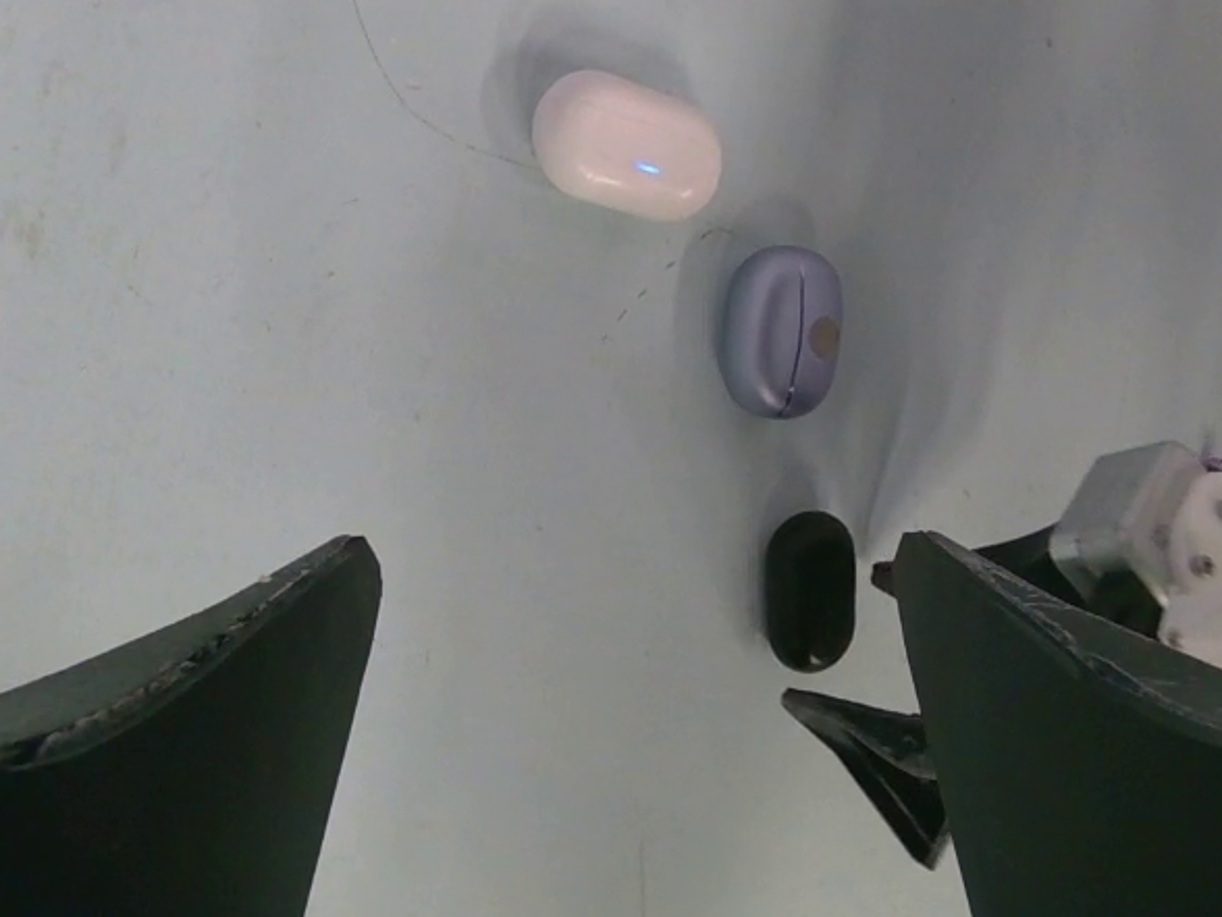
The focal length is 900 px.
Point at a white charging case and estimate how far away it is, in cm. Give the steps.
Pixel: (628, 152)
Endpoints: (534, 116), (720, 178)
Span in the image = √((720 - 534)² + (178 - 116)²) = 196 px
Actual span ≈ 6.5 cm
Distance = focal length · actual span / span in the image = 900 · 6.5 / 196 = 29.8 cm
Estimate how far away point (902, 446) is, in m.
0.399
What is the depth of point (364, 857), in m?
0.293
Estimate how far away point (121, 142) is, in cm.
22.9
